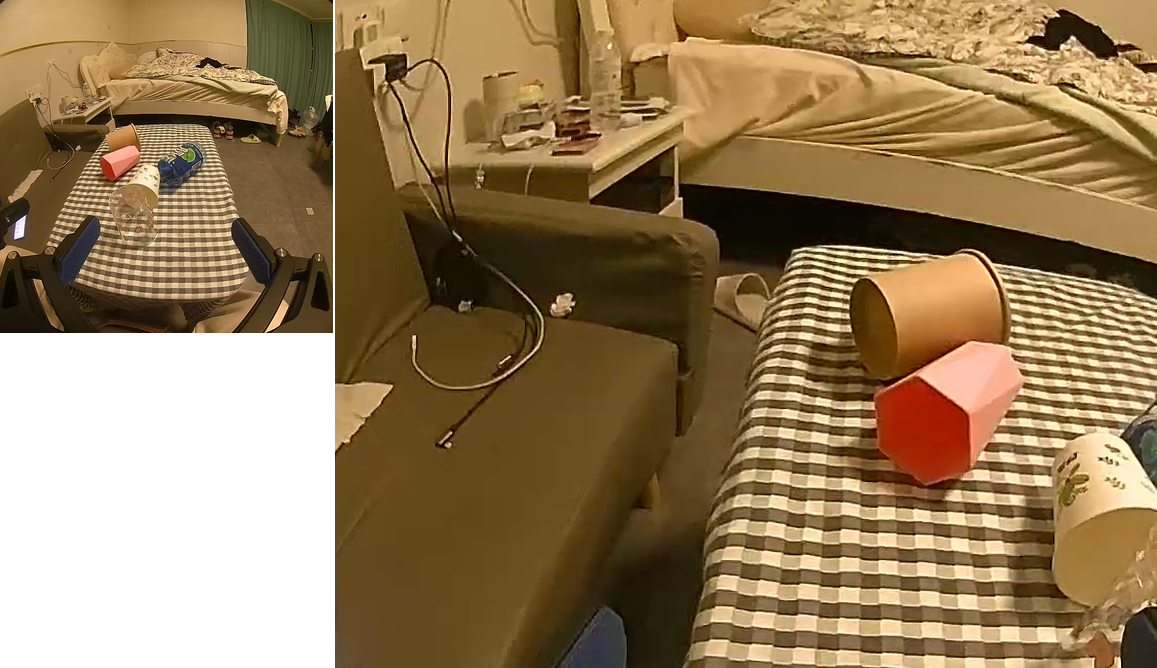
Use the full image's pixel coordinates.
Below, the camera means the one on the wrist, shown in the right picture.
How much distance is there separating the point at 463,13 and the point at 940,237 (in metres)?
1.40

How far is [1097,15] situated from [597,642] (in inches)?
120.77

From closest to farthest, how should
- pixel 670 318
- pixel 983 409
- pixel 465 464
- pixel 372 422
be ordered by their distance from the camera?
pixel 983 409, pixel 465 464, pixel 372 422, pixel 670 318

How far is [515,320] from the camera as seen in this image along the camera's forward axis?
90.7cm

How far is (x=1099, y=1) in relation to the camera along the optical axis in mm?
2239

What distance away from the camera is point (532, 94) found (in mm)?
1269

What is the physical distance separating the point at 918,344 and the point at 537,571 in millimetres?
408

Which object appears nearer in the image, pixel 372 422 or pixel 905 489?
pixel 905 489

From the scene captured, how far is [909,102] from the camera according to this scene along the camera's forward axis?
1.39m

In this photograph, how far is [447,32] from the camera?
1.07 metres

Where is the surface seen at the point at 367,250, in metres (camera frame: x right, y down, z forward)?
(-0.586, -0.148, 0.843)

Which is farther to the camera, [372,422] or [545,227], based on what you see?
[545,227]

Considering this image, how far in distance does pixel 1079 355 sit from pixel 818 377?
22.9 cm

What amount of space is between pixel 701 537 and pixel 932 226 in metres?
1.21

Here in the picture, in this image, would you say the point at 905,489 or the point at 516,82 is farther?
the point at 516,82

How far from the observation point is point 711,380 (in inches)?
51.36

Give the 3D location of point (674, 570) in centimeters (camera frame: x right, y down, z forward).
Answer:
(-11.6, 34.9, 90.1)

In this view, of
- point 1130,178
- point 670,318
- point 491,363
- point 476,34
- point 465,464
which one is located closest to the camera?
point 465,464

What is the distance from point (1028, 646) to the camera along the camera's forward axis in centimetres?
25.5

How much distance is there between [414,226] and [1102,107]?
144.0 cm

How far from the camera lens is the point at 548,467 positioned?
26.05 inches

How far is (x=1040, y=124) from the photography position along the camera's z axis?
4.288ft

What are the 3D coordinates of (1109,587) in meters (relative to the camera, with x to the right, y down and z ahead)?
(0.181, 0.126, 0.262)
